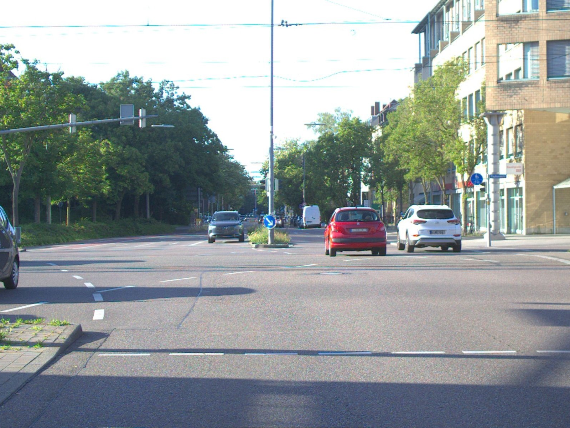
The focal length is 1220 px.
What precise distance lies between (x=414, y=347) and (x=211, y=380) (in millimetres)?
2885

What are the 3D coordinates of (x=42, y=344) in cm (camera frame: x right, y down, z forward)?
(-243, 130, 1228)

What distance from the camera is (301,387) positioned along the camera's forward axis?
32.1 ft

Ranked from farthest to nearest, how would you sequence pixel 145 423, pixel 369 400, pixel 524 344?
pixel 524 344 > pixel 369 400 > pixel 145 423

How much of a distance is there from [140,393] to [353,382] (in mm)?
1827

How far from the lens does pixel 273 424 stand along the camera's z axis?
26.9 ft

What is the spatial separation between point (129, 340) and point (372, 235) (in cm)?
2210

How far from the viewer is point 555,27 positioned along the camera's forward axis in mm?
63860

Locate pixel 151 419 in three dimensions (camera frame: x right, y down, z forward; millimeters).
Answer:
(-917, 1408, 8429)

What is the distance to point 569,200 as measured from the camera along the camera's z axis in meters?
74.5

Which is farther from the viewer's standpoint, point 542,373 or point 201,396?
point 542,373

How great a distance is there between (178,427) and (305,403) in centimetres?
134

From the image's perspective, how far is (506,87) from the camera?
6492 centimetres

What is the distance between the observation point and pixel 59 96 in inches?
3026

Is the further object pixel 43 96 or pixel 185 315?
pixel 43 96

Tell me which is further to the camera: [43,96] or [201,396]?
[43,96]

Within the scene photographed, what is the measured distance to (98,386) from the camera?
9.85 metres

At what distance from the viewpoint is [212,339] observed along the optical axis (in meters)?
13.1

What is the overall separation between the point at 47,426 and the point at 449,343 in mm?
5531

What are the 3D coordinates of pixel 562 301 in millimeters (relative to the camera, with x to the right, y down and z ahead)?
(3945, 1238, 17345)

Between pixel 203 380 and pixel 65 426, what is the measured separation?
2.19 metres

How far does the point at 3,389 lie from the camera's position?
31.6ft

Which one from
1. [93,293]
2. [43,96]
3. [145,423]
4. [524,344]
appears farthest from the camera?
[43,96]
